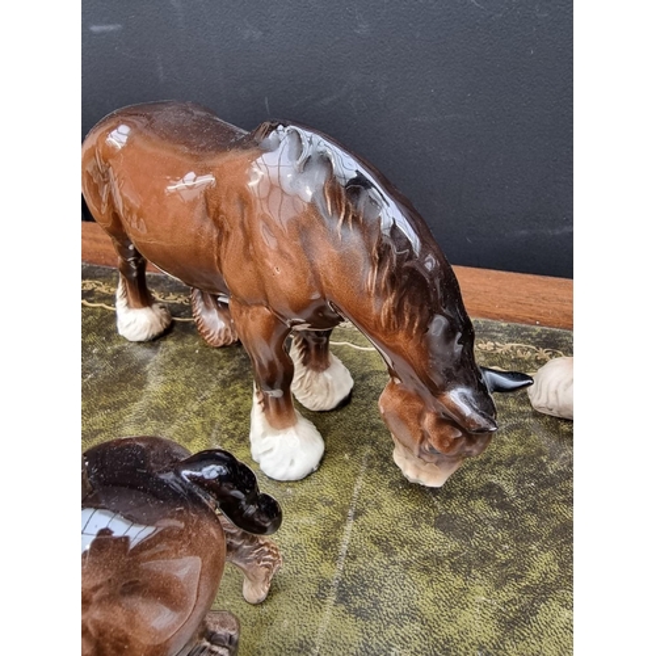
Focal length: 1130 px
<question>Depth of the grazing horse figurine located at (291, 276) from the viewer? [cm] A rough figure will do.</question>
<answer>approx. 38 centimetres</answer>
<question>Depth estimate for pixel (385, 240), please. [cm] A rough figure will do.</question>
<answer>approx. 37 centimetres</answer>
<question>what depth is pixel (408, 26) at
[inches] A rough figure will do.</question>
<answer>approx. 20 inches</answer>
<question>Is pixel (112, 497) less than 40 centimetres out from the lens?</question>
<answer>yes</answer>
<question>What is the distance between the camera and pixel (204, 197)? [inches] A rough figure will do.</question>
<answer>approx. 16 inches</answer>
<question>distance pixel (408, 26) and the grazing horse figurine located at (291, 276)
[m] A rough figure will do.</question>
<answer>approx. 0.18 metres</answer>
